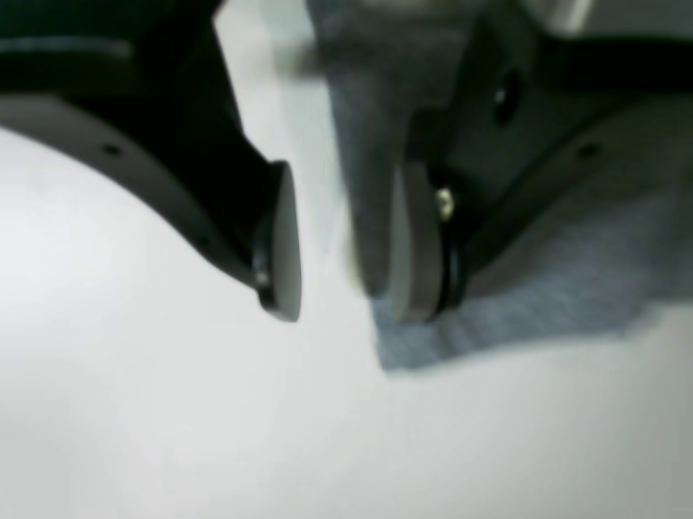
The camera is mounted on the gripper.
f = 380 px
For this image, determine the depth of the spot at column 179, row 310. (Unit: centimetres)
13.9
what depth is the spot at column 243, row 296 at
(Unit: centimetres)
14.1
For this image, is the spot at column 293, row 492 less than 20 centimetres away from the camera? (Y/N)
Y
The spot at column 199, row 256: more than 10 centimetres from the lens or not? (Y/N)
Y
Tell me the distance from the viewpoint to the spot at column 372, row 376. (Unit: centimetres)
15.1
